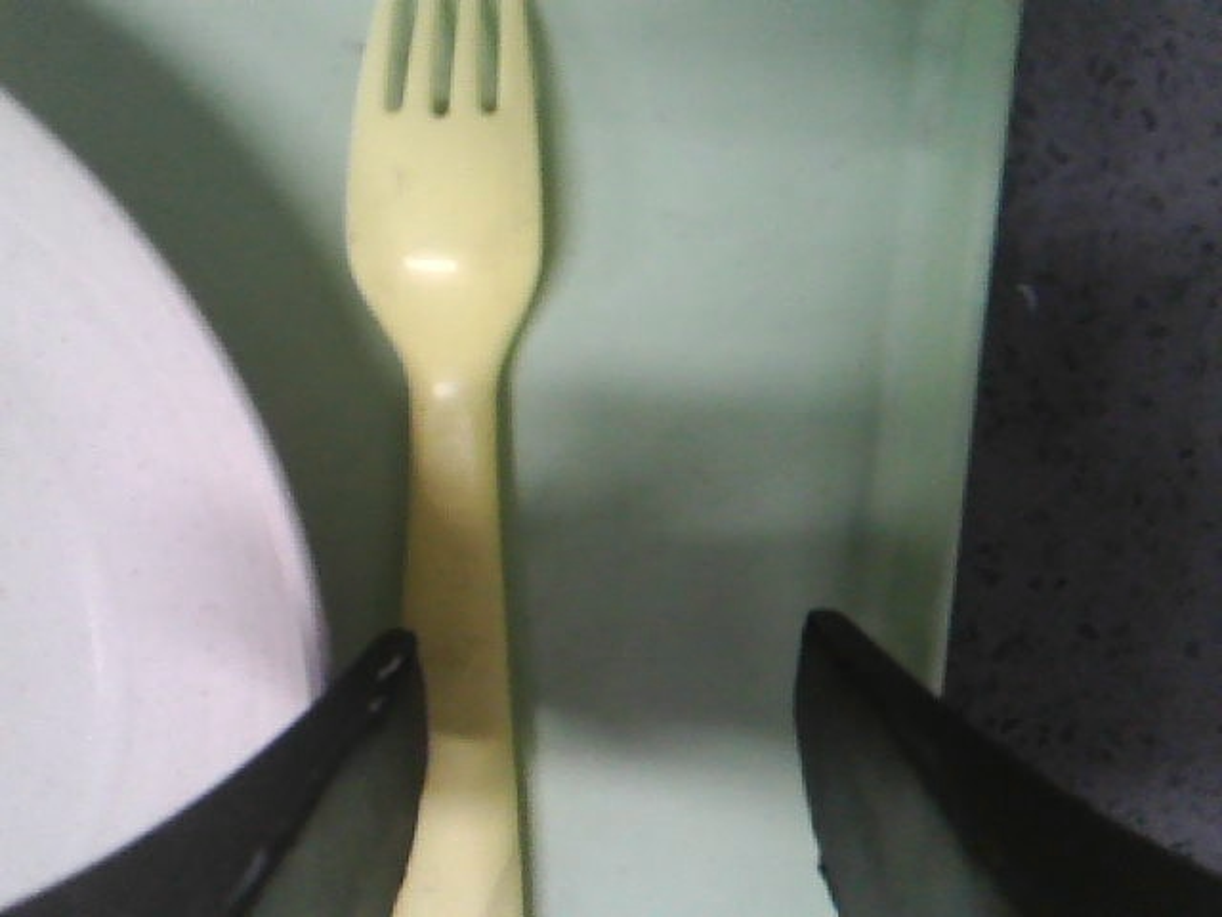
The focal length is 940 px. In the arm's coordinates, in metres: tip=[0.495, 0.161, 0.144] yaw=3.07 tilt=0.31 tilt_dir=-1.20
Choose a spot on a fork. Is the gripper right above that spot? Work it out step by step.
Fork: pixel (457, 383)
Going straight down, the gripper lands at: (647, 644)
Offset right in the image ≈ -0.024 m
Offset up in the image ≈ 0.038 m
Image right, in the arm's axes = (cos(yaw), sin(yaw)) = (cos(3.07), sin(3.07)) = (-0.997, 0.072)
Image up, in the arm's axes = (-sin(yaw), cos(yaw)) = (-0.072, -0.997)
Move = offset right · image right + offset up · image up = -0.024 · (-0.997, 0.072) + 0.038 · (-0.072, -0.997) = (0.021, -0.040) m
Goal = tip + move = (0.495, 0.161) + (0.021, -0.040) = (0.516, 0.121) m
Length of the move = √(0.021² + (-0.040)²) = 0.045 m
Lined up (within 0.02 m)? 0.045 ≥ 0.02, so no
